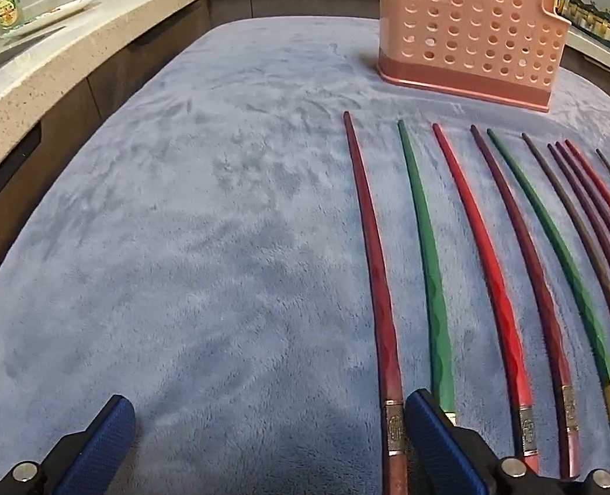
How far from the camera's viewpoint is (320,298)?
0.479 ft

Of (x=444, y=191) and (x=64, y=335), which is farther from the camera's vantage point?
(x=444, y=191)

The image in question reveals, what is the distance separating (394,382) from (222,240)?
9.9 cm

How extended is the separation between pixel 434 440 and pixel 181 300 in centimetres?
11.2

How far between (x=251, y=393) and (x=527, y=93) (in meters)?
0.357

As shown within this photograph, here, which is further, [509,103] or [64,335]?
[509,103]

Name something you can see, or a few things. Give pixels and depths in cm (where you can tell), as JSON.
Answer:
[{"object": "soap bottle", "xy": [3, 2]}, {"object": "blue-grey plush cloth", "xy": [179, 264], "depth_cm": 15.7}, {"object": "pink perforated holder", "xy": [471, 31], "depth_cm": 24.5}, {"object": "green chopstick", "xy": [433, 293], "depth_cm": 14.7}]

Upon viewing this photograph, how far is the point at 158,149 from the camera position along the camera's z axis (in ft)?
0.731

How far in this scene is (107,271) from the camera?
15.5 centimetres

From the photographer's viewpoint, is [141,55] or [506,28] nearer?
[506,28]

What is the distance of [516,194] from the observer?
0.648ft

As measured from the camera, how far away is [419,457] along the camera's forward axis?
103 millimetres

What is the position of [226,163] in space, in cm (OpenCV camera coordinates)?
(-4.6, -5.1, 20.8)

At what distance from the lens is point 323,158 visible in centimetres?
21.0

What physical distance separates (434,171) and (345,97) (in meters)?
0.105

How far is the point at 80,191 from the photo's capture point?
0.198m

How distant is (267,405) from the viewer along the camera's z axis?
4.58 inches

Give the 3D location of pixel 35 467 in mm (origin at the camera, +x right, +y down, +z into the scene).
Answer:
(-63, 50, 55)
